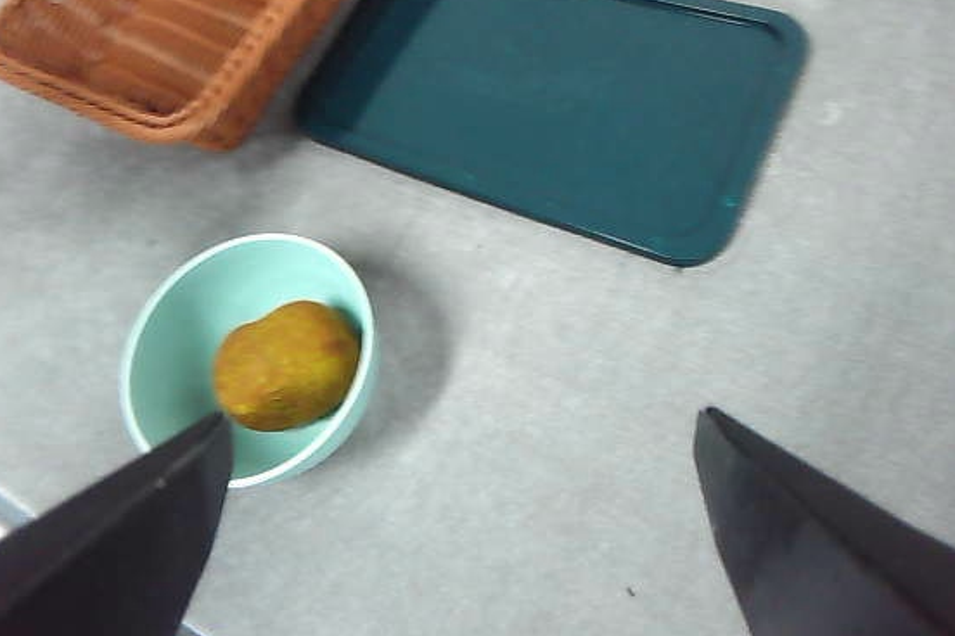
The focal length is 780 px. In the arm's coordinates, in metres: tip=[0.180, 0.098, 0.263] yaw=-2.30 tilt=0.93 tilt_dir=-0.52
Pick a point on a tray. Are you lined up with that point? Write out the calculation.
Tray: at (563, 87)
Spot straight below the gripper: (607, 605)
Error right in the picture ≈ -0.001 m
Error up in the picture ≈ 0.267 m
Picture right, in the arm's axes = (cos(yaw), sin(yaw)) = (cos(-2.30), sin(-2.30)) = (-0.666, -0.746)
Picture up, in the arm's axes = (-sin(yaw), cos(yaw)) = (0.746, -0.666)
Move = error right × picture right + error up × picture up = -0.001 × (-0.666, -0.746) + 0.267 × (0.746, -0.666) = (0.200, -0.177) m
New position = tip + move = (0.180, 0.098) + (0.200, -0.177) = (0.380, -0.079) m
Distance to move = √(0.200² + (-0.177)²) = 0.267 m
Lined up (within 0.02 m)? 0.267 ≥ 0.02, so no
